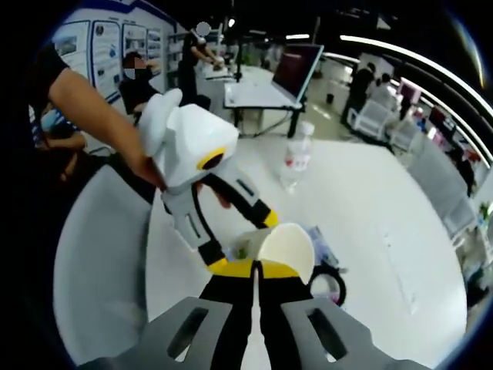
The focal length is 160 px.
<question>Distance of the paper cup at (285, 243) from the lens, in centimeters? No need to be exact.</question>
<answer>14 centimeters</answer>
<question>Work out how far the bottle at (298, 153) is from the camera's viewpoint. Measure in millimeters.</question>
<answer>356 millimeters</answer>
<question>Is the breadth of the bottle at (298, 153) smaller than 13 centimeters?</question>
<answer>yes</answer>
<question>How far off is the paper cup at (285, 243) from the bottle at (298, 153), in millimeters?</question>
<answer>261 millimeters</answer>
